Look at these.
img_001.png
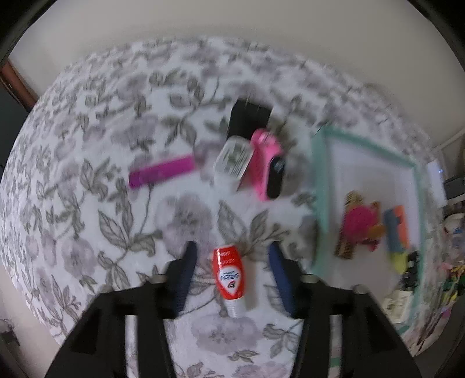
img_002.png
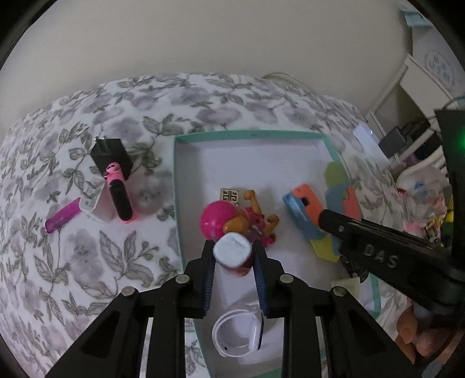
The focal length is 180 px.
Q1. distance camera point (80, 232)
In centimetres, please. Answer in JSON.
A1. {"result_cm": 16.8}

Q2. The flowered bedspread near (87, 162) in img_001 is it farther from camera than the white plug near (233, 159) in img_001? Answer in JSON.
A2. {"result": true}

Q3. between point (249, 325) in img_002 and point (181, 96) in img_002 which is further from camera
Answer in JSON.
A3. {"result": "point (181, 96) in img_002"}

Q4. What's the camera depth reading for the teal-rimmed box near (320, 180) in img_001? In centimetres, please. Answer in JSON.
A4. {"result_cm": 18.1}

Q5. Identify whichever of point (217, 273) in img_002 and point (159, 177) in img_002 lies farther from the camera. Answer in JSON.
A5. {"result": "point (159, 177) in img_002"}

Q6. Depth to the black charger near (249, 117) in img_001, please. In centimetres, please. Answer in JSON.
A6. {"result_cm": 16.1}

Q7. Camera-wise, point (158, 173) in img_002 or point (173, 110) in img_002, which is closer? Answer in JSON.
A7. {"result": "point (158, 173) in img_002"}

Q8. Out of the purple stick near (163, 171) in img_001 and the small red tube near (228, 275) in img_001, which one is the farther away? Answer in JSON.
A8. {"result": "purple stick"}

